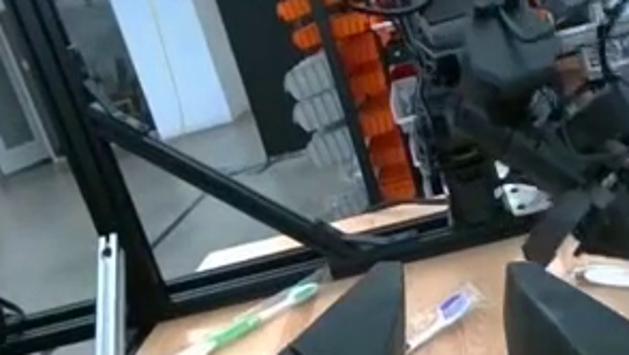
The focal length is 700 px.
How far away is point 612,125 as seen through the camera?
18.23 inches

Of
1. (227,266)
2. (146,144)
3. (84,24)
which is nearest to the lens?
(146,144)

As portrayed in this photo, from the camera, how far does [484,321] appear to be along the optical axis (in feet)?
1.750

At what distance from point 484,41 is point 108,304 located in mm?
449

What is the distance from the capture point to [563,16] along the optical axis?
6.762 feet

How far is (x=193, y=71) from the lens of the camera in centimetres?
504.4

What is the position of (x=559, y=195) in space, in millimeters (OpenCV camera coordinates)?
(180, 13, 490)

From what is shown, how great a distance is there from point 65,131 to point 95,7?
4630 millimetres

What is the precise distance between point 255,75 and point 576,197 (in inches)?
160.44

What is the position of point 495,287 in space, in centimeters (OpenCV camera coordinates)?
(15.6, 9.4, 58.0)

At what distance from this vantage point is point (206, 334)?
68.6 centimetres

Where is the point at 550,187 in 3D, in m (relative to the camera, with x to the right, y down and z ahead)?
(0.174, 0.007, 0.493)

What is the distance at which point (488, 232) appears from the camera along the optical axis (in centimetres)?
67.0

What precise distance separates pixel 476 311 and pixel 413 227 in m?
0.182

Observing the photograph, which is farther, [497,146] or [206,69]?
[206,69]

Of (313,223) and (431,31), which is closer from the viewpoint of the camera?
(431,31)

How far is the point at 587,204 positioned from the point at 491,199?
9.05 inches

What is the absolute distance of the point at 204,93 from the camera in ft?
16.644

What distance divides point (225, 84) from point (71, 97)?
176.64 inches

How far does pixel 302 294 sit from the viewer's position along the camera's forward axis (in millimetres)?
682

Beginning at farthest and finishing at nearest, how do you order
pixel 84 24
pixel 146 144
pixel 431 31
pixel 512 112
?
pixel 84 24, pixel 146 144, pixel 431 31, pixel 512 112

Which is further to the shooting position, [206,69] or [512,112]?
[206,69]

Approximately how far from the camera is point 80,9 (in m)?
4.982
